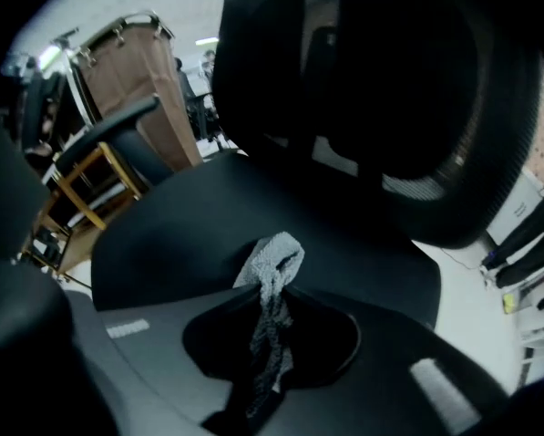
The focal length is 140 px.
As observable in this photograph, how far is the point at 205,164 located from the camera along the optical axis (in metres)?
0.297

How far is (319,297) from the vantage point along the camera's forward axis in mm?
71

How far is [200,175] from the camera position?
0.265 m

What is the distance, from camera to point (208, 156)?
4.381 feet

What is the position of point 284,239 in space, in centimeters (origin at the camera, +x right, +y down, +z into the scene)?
(1.1, 1.9, 11.7)

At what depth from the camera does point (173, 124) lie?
0.420m

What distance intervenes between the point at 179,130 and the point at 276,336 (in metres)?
0.709

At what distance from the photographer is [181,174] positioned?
0.908ft

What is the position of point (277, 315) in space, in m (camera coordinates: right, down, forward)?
(0.004, 0.073, 0.091)

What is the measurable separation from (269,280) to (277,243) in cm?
3.1

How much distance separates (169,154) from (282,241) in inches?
25.81

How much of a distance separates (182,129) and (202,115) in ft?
1.595

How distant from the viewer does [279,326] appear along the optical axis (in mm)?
89

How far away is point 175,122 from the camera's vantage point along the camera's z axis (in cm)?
43.1

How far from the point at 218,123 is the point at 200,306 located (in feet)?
4.010

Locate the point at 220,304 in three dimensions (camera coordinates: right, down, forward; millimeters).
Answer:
(-27, 44, 63)

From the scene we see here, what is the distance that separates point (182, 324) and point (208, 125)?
123.5 cm

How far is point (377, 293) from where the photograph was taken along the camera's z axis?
4.25 inches
